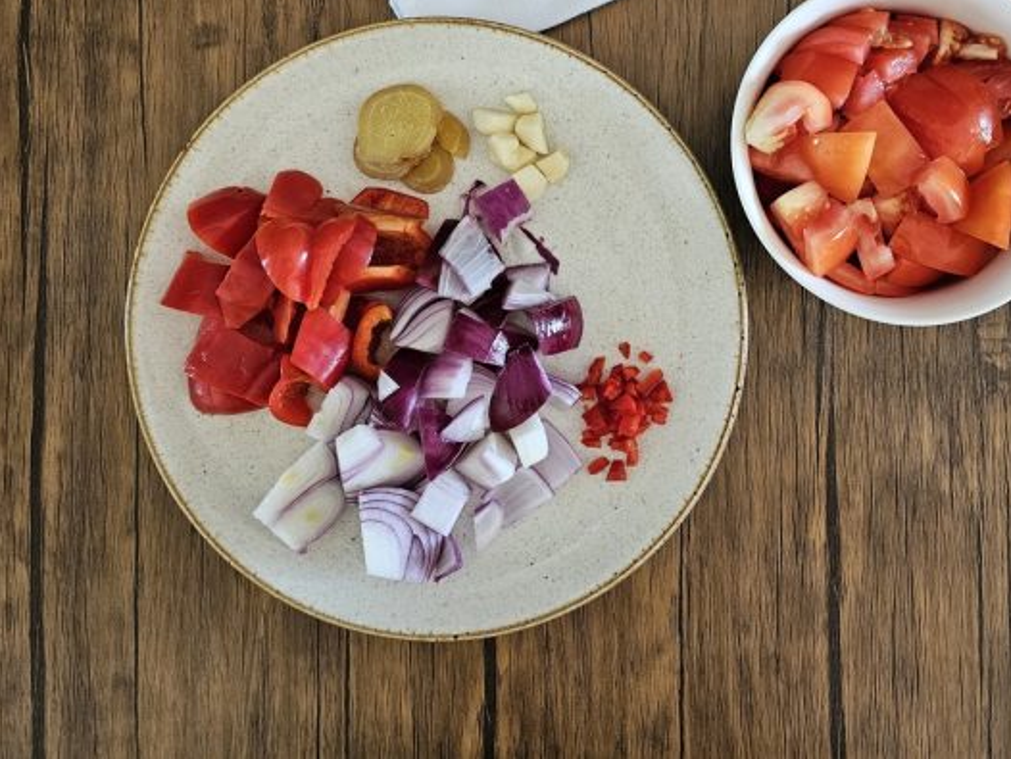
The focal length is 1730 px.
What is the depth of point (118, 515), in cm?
78.8
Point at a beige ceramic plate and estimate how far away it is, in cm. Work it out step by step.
Location: (600, 246)
Opposite edges: (237, 563), (658, 114)
Size in the image = sqrt((658 - 237)**2 + (563 - 114)**2) = 616 px
Physical size ~ 26.8 cm
Depth = focal length * physical size / size in the image = 1730 * 26.8 / 616 = 75.3 cm
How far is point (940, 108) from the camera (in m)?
0.716
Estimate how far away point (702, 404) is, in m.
0.754
